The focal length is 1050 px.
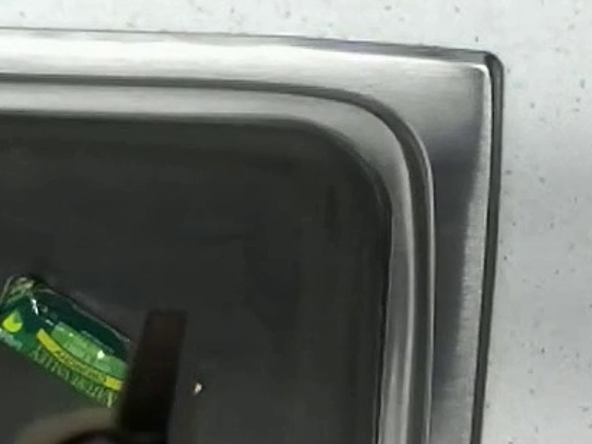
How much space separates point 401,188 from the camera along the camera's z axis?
1.637 feet

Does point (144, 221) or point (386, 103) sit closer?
point (386, 103)

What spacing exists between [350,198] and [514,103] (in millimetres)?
158

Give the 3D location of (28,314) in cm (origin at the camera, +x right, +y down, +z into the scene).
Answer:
(-16.8, 5.8, 65.4)

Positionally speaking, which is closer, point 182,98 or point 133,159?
point 182,98

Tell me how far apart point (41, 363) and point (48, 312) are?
0.041 metres

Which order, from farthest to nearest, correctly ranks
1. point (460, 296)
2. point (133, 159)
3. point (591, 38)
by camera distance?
point (133, 159) → point (460, 296) → point (591, 38)

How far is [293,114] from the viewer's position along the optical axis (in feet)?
1.627

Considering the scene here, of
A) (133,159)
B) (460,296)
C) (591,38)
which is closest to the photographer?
(591,38)

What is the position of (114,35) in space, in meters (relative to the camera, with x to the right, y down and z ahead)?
(-0.084, -0.086, 0.484)

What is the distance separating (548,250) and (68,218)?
0.970ft

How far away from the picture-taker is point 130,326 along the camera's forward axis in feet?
2.176

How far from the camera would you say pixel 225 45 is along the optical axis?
1.581ft

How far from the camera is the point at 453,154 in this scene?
0.488 m

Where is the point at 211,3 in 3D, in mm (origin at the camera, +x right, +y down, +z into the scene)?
(-39, -99, 478)

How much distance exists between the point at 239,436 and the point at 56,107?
0.905ft

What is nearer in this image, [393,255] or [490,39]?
[490,39]

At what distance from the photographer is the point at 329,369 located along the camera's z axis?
66.2 cm

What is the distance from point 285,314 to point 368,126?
0.641 ft

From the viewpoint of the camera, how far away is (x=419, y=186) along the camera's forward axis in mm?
496

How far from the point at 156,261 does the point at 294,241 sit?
87 millimetres

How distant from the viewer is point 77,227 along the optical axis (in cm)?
64.5

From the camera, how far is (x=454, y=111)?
0.483 metres
